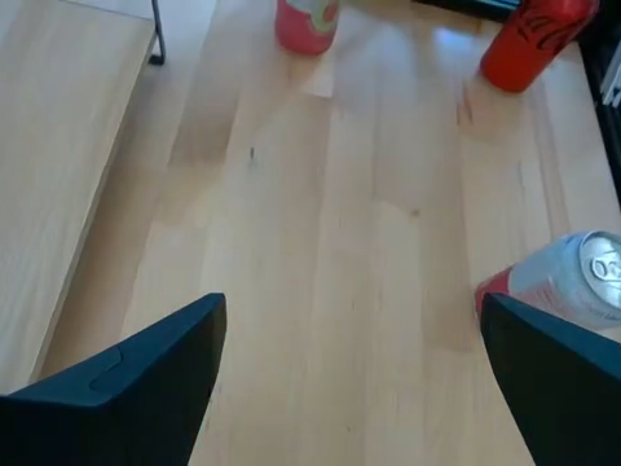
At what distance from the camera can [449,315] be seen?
14.19 inches

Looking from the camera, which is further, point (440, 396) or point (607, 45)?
point (607, 45)

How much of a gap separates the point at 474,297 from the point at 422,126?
0.617ft

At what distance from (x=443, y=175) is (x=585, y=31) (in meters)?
0.343

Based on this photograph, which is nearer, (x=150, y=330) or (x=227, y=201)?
(x=150, y=330)

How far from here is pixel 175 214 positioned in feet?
1.158

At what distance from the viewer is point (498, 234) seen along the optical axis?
40.6 centimetres

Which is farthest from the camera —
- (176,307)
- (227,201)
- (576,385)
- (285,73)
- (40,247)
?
(285,73)

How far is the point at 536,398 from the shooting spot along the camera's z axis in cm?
8.2

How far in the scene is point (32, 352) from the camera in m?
0.251

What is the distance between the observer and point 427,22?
0.519 metres

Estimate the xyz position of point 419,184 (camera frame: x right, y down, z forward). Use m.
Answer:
(0.108, -0.048, 0.413)

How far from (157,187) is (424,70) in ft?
1.070

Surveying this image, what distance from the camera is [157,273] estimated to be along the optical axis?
32.9 centimetres

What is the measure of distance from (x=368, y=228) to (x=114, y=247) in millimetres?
215

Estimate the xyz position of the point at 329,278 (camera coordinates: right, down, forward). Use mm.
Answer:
(16, 39, 354)

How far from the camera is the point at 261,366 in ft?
1.031
